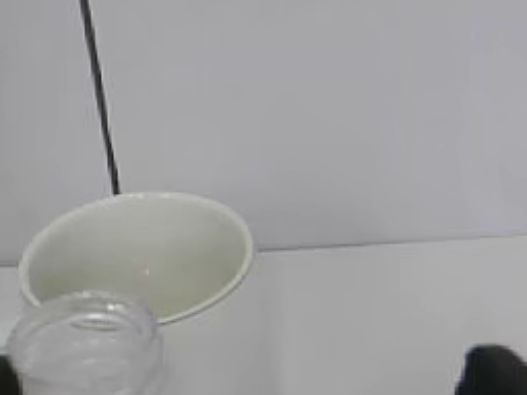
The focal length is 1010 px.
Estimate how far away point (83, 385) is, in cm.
17.9
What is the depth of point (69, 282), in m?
0.365
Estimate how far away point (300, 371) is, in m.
0.412
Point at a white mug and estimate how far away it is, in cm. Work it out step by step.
Pixel: (176, 253)
Endpoints: (81, 209), (277, 393)
Size in the image = sqrt((277 - 81)**2 + (393 - 209)**2) = 269 px
True size ~ 9.8 cm
Distance = focal length * true size / size in the image = 1010 * 9.8 / 269 = 36.8 cm
